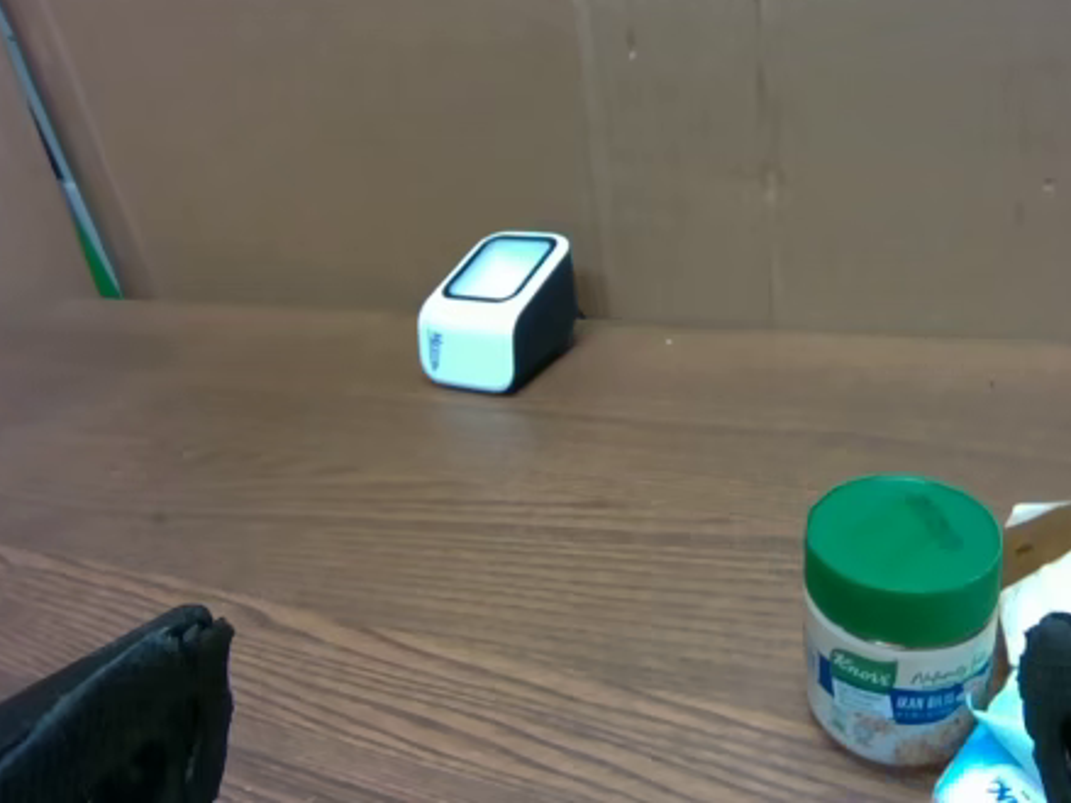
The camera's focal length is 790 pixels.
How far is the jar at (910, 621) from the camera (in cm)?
25.6
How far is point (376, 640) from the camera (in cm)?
36.7
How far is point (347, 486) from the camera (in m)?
0.495
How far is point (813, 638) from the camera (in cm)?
28.3
